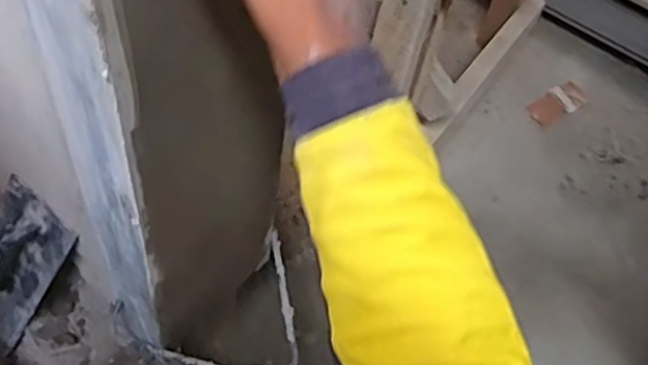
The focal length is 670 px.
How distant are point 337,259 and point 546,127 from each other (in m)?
1.08

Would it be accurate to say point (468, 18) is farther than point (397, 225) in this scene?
Yes

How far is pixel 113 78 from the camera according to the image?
1.305 feet

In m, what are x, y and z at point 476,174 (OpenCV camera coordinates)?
(0.284, -0.015, 1.291)

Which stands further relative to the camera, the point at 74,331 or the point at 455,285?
the point at 74,331

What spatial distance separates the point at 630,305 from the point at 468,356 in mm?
854

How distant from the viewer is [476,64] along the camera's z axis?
116.4 cm

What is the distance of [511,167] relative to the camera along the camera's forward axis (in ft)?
4.18

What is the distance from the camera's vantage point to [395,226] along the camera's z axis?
300 mm

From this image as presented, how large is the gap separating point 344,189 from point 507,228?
3.389 ft

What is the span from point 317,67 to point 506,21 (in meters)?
1.04

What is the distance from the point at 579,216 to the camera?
121.3cm

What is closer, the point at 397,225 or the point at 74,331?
the point at 397,225

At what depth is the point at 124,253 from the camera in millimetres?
608

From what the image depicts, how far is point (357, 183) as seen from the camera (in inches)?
11.75

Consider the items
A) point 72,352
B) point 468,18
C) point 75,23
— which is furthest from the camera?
point 468,18

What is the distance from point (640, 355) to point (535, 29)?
0.68m

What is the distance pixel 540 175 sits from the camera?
4.114 feet

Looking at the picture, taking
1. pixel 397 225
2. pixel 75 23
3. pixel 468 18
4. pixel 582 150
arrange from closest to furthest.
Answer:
pixel 397 225
pixel 75 23
pixel 582 150
pixel 468 18

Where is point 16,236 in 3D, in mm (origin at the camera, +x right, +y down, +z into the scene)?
(-364, 64, 768)

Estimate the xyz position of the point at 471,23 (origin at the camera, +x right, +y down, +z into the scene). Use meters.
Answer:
(0.300, -0.328, 1.402)

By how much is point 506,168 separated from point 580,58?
0.885 feet

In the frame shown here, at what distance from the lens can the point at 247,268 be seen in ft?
2.80
